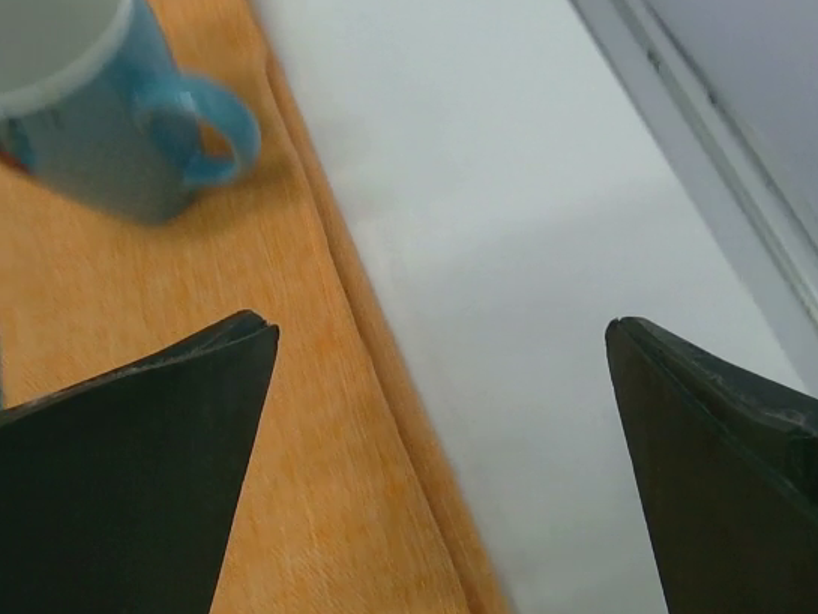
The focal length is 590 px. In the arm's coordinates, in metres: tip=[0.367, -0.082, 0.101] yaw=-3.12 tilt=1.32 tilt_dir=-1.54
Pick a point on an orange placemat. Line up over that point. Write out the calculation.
Orange placemat: at (354, 526)
Going straight down, the gripper lands at: (445, 406)
Gap right in the picture ≈ -0.032 m
Gap up in the picture ≈ -0.044 m
Picture right, in the arm's axes = (cos(yaw), sin(yaw)) = (cos(-3.12), sin(-3.12)) = (-1.000, -0.022)
Picture up, in the arm's axes = (-sin(yaw), cos(yaw)) = (0.022, -1.000)
Move = gap right × picture right + gap up × picture up = -0.032 × (-1.000, -0.022) + (-0.044) × (0.022, -1.000) = (0.031, 0.045) m
New position = tip + move = (0.367, -0.082) + (0.031, 0.045) = (0.398, -0.037) m
Distance to move = √(0.031² + 0.045²) = 0.055 m
Lined up already (within 0.02 m)? 0.055 ≥ 0.02, so no
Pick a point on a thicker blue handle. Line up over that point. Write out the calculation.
Thicker blue handle: at (191, 95)
Going straight down, the gripper lands at: (445, 406)
Gap right in the picture ≈ -0.084 m
Gap up in the picture ≈ 0.084 m
Picture right, in the arm's axes = (cos(yaw), sin(yaw)) = (cos(-3.12), sin(-3.12)) = (-1.000, -0.022)
Picture up, in the arm's axes = (-sin(yaw), cos(yaw)) = (0.022, -1.000)
Move = gap right × picture right + gap up × picture up = -0.084 × (-1.000, -0.022) + 0.084 × (0.022, -1.000) = (0.086, -0.082) m
New position = tip + move = (0.367, -0.082) + (0.086, -0.082) = (0.453, -0.164) m
Distance to move = √(0.086² + (-0.082)²) = 0.119 m
Lined up already (within 0.02 m)? 0.119 ≥ 0.02, so no
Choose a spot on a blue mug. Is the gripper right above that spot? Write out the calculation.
Blue mug: at (84, 105)
Going straight down, the gripper lands at: (445, 406)
Gap right in the picture ≈ -0.115 m
Gap up in the picture ≈ 0.076 m
Picture right, in the arm's axes = (cos(yaw), sin(yaw)) = (cos(-3.12), sin(-3.12)) = (-1.000, -0.022)
Picture up, in the arm's axes = (-sin(yaw), cos(yaw)) = (0.022, -1.000)
Move = gap right × picture right + gap up × picture up = -0.115 × (-1.000, -0.022) + 0.076 × (0.022, -1.000) = (0.117, -0.073) m
New position = tip + move = (0.367, -0.082) + (0.117, -0.073) = (0.484, -0.155) m
Distance to move = √(0.117² + (-0.073)²) = 0.138 m
Lined up (within 0.02 m)? 0.138 ≥ 0.02, so no
